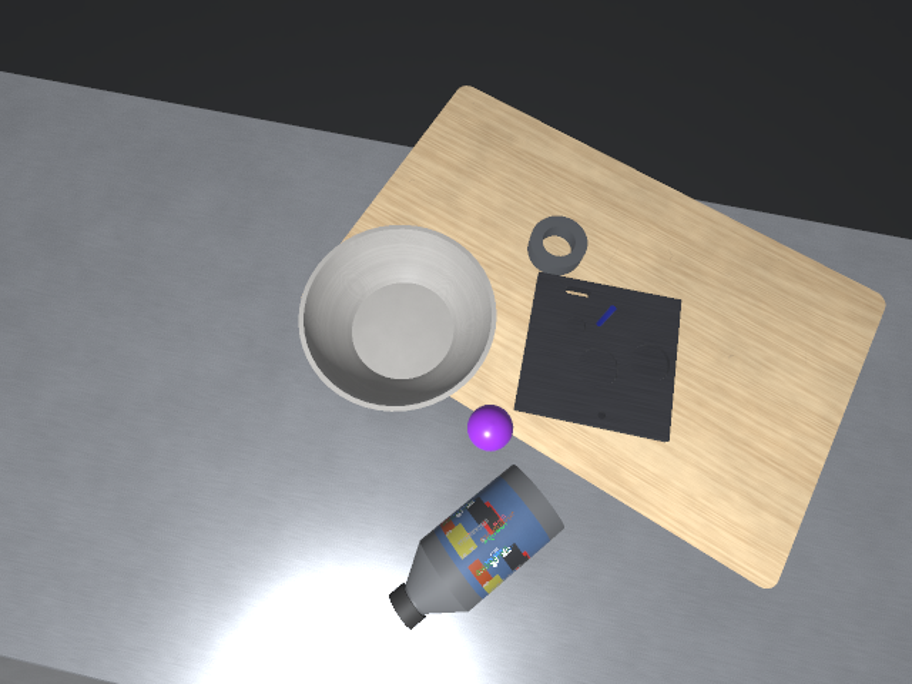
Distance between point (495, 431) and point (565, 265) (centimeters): 18 cm
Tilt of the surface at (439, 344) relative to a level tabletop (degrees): 0 deg
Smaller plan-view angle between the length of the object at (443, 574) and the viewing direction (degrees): 50 deg
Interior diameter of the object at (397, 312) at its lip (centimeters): 16 cm
